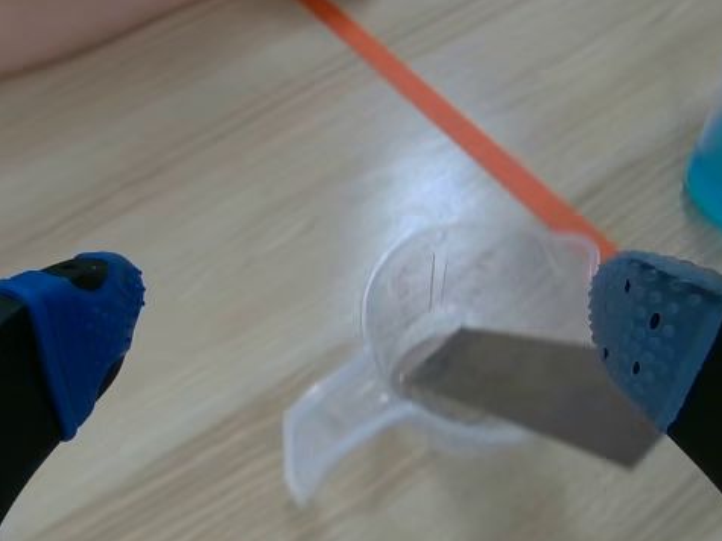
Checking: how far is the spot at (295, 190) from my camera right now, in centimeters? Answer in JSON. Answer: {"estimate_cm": 38.1}
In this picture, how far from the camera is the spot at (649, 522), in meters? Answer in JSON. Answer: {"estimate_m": 0.274}
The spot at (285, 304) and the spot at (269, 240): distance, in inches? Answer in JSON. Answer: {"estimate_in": 1.8}
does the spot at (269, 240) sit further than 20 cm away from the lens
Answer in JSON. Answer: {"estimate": true}
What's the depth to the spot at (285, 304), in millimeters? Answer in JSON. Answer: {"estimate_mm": 340}
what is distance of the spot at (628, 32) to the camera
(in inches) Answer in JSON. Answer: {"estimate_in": 17.2}
